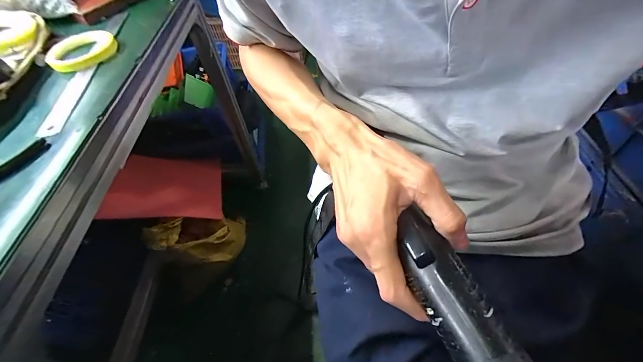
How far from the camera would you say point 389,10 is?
0.229 metres

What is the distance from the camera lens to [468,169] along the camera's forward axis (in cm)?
28.2

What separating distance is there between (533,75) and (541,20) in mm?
50

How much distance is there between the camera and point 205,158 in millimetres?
1118

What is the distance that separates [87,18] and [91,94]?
24.2 centimetres

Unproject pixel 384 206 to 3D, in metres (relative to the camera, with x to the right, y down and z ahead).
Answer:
(0.042, 0.017, 0.190)

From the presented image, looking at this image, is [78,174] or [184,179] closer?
[78,174]

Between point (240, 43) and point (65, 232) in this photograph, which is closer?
point (65, 232)

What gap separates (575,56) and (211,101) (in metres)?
1.074

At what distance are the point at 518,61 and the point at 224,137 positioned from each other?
3.644ft

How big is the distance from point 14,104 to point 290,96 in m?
0.341

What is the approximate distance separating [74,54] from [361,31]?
42.2 cm

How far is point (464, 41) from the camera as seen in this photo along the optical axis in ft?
0.728

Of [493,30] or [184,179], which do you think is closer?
[493,30]

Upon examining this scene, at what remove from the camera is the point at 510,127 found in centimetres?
25.9

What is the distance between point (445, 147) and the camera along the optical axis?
0.276m

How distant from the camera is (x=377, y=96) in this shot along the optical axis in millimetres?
298

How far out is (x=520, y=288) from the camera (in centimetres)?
29.2

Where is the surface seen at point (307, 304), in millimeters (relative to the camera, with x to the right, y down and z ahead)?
(-44, 391, 898)

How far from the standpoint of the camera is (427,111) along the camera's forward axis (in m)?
0.278

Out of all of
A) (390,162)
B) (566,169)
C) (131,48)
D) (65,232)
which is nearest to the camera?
(390,162)

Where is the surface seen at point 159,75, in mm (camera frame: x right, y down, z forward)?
(-267, -173, 465)

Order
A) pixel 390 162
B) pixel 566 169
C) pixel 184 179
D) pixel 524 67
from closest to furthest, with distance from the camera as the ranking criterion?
pixel 390 162, pixel 524 67, pixel 566 169, pixel 184 179
